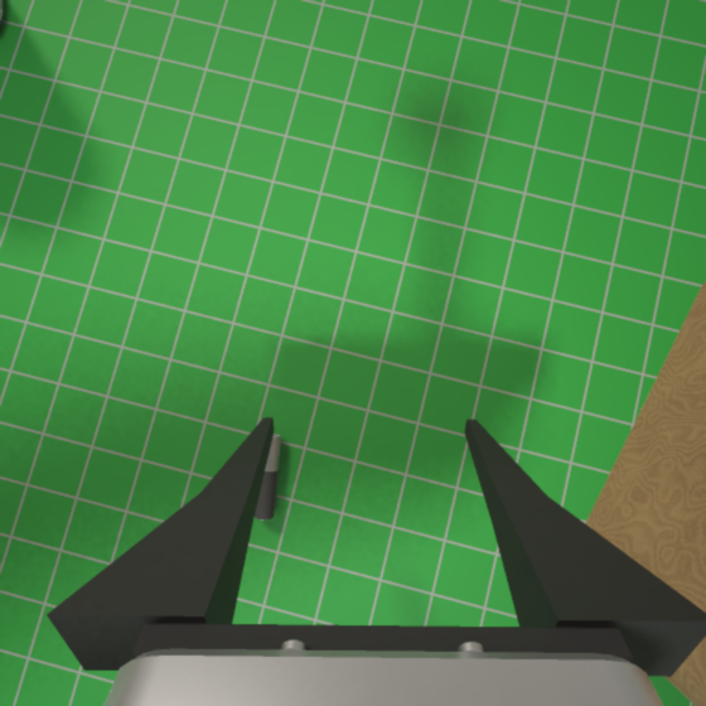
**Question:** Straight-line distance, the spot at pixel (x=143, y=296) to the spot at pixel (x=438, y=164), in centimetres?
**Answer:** 19.0

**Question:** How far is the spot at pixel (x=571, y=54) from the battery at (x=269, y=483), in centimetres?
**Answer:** 30.8

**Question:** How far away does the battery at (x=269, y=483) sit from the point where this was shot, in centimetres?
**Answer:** 21.9

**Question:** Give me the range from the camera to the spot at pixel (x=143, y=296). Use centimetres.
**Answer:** 23.8

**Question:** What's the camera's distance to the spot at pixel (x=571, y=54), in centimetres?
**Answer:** 24.8

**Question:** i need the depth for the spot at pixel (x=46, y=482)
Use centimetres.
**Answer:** 23.0

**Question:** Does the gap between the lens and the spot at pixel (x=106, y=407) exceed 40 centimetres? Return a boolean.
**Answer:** false

